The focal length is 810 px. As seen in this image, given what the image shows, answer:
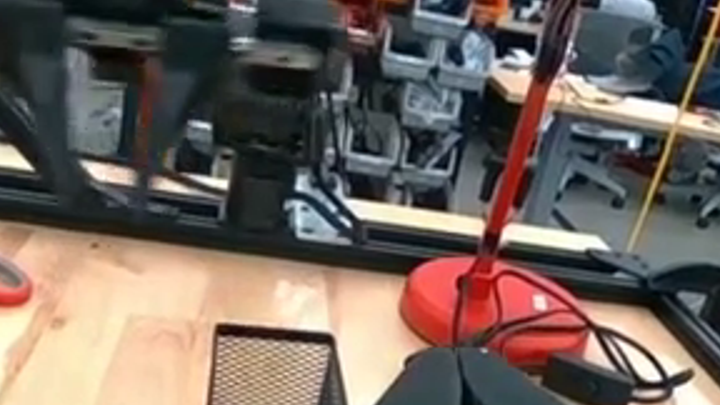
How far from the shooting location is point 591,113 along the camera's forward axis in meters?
2.211

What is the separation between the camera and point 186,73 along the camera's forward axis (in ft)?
1.047

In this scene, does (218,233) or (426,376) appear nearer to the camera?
(426,376)

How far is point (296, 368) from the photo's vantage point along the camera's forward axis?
14.62 inches

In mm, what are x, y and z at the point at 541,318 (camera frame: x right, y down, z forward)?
(133, 85, 586)

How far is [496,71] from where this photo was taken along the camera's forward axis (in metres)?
2.337

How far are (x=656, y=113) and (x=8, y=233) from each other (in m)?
2.040

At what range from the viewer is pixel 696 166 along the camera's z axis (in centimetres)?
402.1

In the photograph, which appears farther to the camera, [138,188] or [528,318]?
[528,318]

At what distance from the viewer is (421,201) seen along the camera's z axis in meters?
2.343

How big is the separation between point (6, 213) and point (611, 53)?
2524 millimetres

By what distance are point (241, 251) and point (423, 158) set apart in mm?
1686

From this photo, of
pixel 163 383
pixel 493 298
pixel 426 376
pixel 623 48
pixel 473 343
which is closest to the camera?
pixel 426 376

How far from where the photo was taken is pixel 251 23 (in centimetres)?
35.2

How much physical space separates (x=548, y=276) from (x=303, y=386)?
1.305 ft

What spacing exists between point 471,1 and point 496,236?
1680 mm

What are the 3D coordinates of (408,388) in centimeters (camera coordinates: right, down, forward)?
(0.5, 2.1, 8.8)

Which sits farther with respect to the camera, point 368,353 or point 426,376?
point 368,353

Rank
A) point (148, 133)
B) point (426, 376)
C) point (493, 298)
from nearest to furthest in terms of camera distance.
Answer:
point (426, 376) → point (148, 133) → point (493, 298)

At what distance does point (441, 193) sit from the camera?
2.355m

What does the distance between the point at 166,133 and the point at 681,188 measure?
4.132 metres

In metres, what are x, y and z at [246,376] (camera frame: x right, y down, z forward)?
(-0.050, 0.077, 0.357)

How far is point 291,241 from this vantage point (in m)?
0.678
